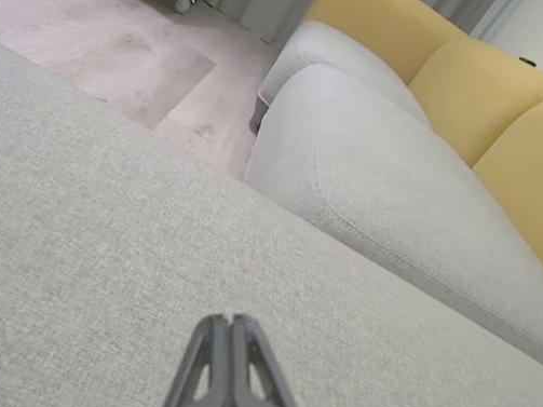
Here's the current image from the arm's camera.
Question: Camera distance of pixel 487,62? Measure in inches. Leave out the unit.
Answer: 81.6

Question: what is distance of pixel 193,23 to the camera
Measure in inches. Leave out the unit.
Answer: 107.3

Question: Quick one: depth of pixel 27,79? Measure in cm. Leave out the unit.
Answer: 38.1

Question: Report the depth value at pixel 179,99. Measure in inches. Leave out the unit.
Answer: 67.3

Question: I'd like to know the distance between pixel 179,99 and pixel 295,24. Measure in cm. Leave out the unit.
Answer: 200.5

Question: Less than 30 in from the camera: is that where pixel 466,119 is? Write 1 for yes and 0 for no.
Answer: 0

